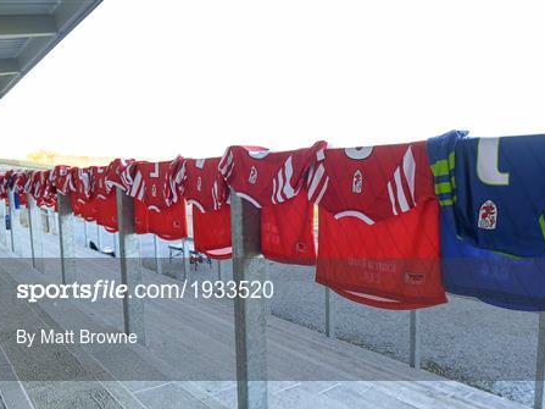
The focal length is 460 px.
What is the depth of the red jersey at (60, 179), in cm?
558.6
